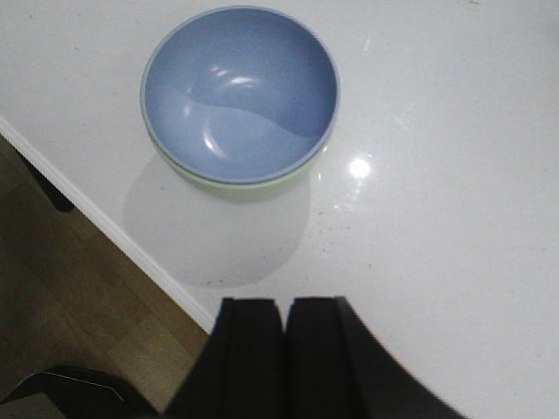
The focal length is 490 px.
Who's closer to the camera, point (556, 47) or point (493, 395)?
Answer: I'd say point (493, 395).
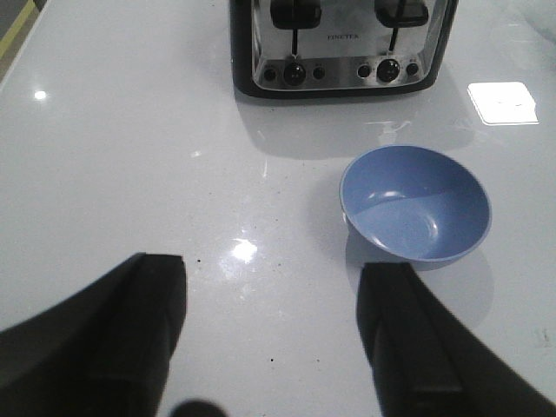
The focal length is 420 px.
Who's closer to the camera, point (143, 382) or point (321, 138)?
Answer: I'd say point (143, 382).
